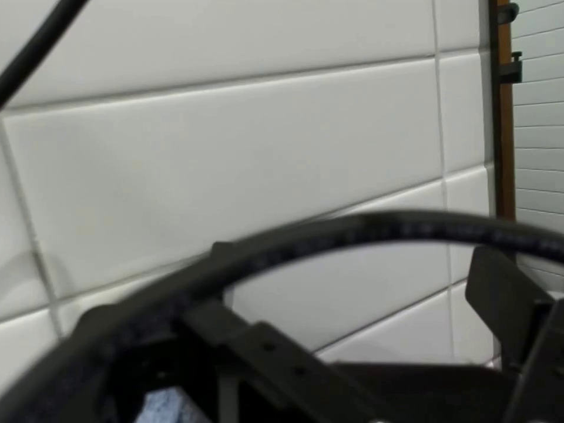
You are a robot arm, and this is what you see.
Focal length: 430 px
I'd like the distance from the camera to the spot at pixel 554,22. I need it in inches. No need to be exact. 50
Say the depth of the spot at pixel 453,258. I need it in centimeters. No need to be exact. 29
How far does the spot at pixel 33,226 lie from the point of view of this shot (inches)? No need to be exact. 6
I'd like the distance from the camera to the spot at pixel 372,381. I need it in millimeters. 84
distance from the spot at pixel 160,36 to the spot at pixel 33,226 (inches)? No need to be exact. 3
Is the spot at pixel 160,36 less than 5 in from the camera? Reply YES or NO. NO.
